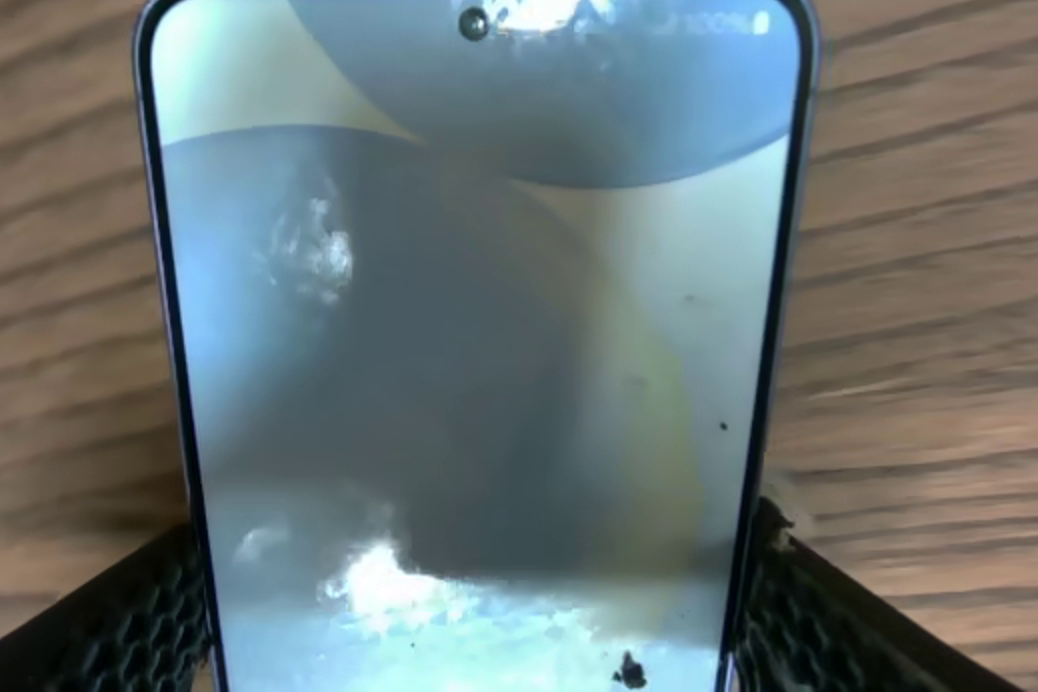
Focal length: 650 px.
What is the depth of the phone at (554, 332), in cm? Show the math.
True size ≈ 7.2 cm
Opposite edges: (170, 332), (778, 332)
Size in pixels = 778 - 170 = 608 px
Depth = focal length × true size / size in pixels = 650 × 7.2 / 608 = 7.7 cm
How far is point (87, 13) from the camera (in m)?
0.080
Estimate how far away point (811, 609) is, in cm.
7.2
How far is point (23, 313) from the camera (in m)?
0.091
